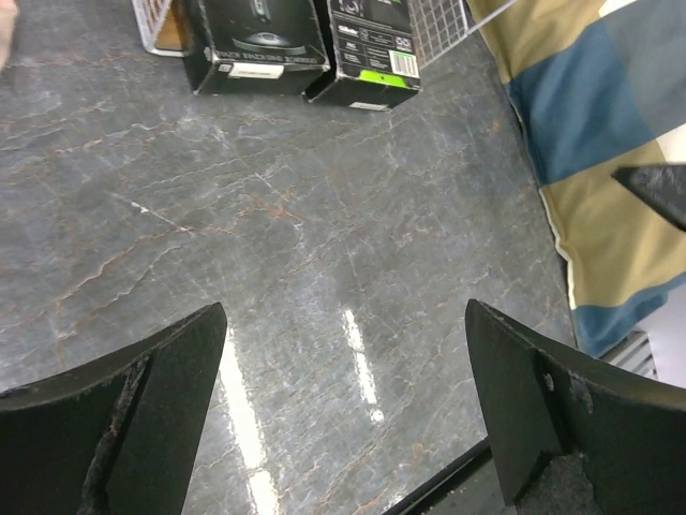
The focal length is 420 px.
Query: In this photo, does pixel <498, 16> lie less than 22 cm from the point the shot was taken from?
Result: no
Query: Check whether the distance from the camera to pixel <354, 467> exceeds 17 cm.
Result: yes
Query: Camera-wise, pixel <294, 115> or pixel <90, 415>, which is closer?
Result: pixel <90, 415>
